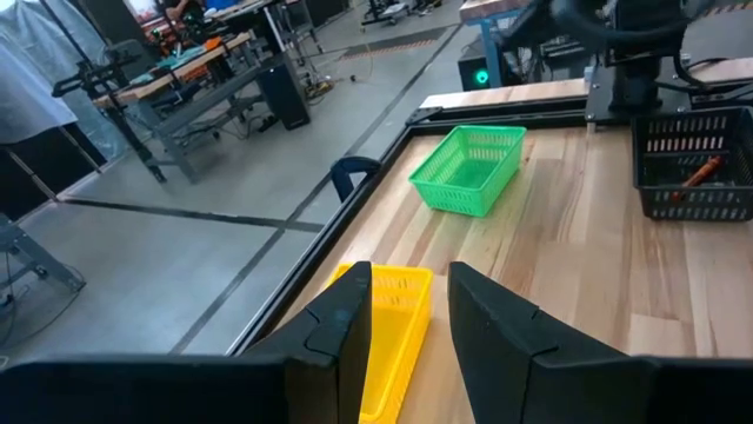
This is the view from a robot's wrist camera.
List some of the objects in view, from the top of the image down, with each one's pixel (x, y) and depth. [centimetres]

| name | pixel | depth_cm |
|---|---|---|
| black computer tower | [472, 68] | 209.9 |
| black computer tower | [279, 84] | 345.2 |
| wooden workbench | [132, 94] | 292.9 |
| black plastic basket | [668, 150] | 48.0 |
| orange-brown object | [712, 164] | 43.5 |
| green plastic basket | [470, 169] | 59.7 |
| wooden workbench | [570, 233] | 43.5 |
| yellow plastic basket | [401, 296] | 41.0 |

